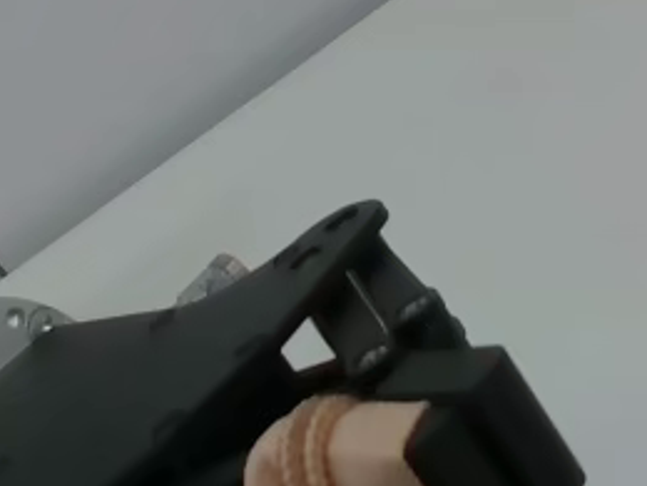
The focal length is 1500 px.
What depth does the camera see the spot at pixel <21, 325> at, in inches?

about 11 inches

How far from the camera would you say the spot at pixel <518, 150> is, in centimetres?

about 67 centimetres

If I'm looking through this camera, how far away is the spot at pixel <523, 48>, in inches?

about 28 inches

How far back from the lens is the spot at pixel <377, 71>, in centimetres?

about 76 centimetres

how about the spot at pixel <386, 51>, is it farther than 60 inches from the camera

no

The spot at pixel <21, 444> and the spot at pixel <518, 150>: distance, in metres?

about 0.46 metres

